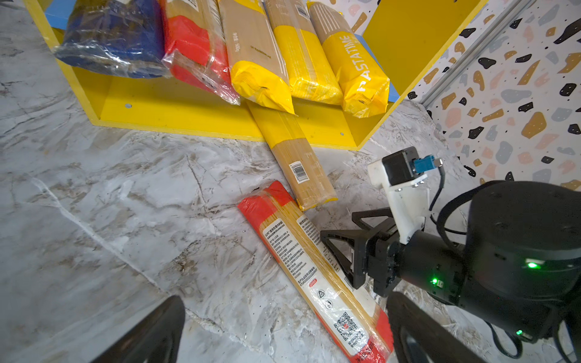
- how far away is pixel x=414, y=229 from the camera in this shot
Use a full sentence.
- The range from the camera to pixel x=414, y=229 is 23.0 centimetres.
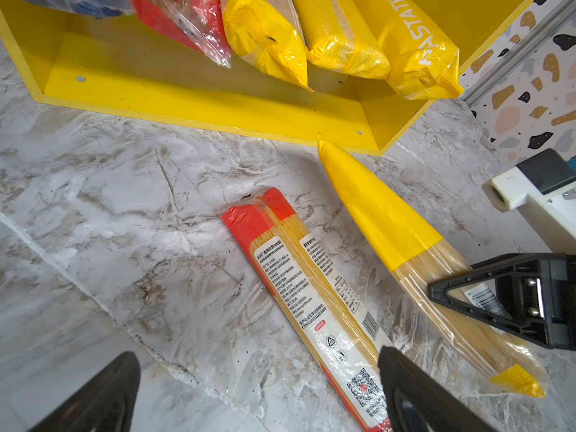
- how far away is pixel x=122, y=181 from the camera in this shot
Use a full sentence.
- The range from the camera to pixel x=122, y=181 is 25.5 centimetres.
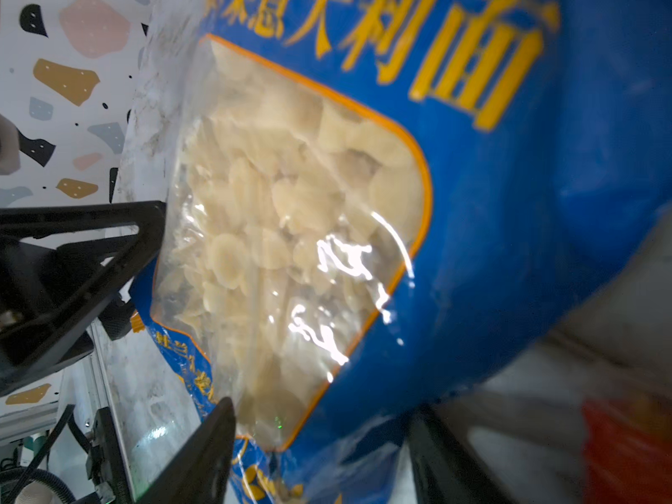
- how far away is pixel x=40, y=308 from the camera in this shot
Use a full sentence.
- The range from the camera to pixel x=40, y=308 is 10.9 centimetres.
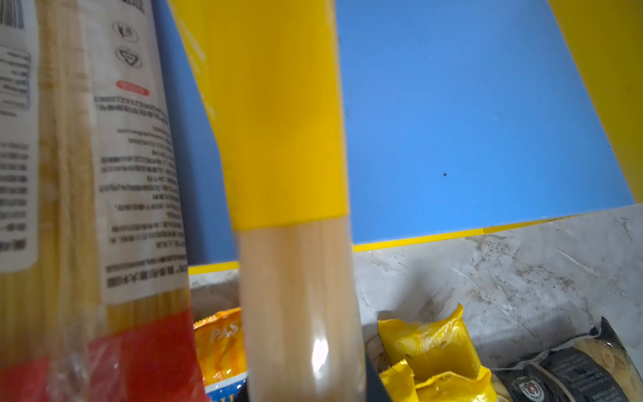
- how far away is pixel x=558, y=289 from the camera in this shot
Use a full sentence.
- The range from the camera to pixel x=558, y=289 is 29.8 centimetres.
